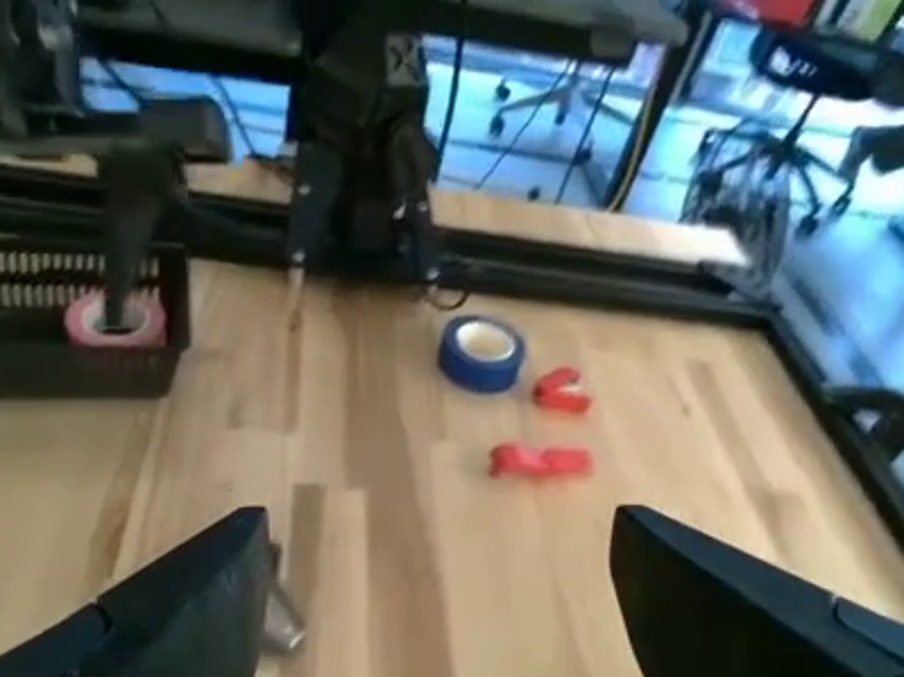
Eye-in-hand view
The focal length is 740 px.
If image x increased to the left instead, would the x of the blue tape located at column 481, row 349 minus the x of the pink tape located at column 114, row 322 be negative or positive?
Answer:
negative
If a finger tracing straight across the picture must touch the pink tape located at column 114, row 322 before the blue tape located at column 481, row 349, does it start from the left or right?
Answer:
left
